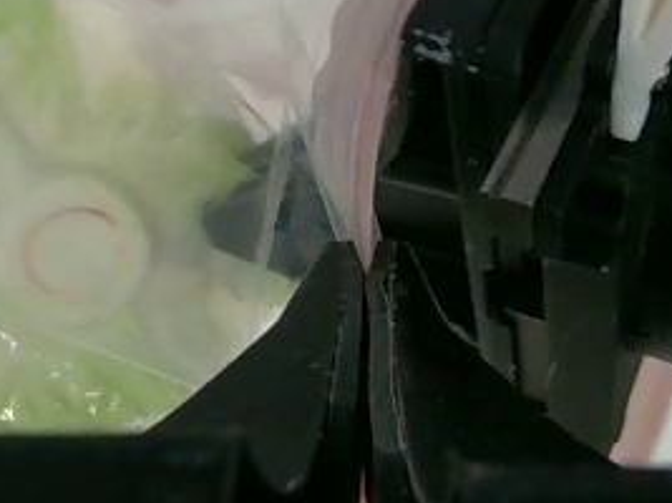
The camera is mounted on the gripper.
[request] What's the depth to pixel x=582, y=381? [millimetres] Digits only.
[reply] 149
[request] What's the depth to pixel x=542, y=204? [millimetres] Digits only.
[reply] 116
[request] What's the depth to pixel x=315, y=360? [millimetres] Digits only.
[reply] 100
